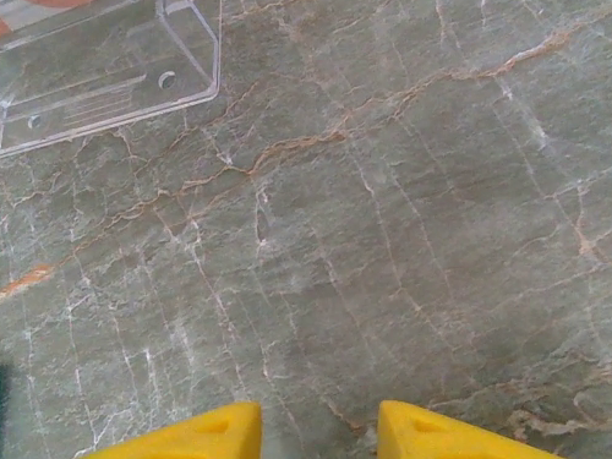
**Question:** Relative to the spot at (x=410, y=4), how far back does the spot at (x=37, y=219) sit? Measure in inches. Format: JSON
**Answer:** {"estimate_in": 1.3}

**Question:** Camera-to-spot at (x=141, y=455) range? Measure in inches. Format: JSON
**Answer:** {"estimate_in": 2.7}

**Question:** Can you tell if the spot at (x=29, y=9) is more than 16 inches away from the camera? Format: JSON
**Answer:** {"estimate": false}

**Question:** How much farther into the scene does the spot at (x=99, y=263) lie than the spot at (x=200, y=367)? Measure in inches. Format: JSON
**Answer:** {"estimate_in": 1.0}

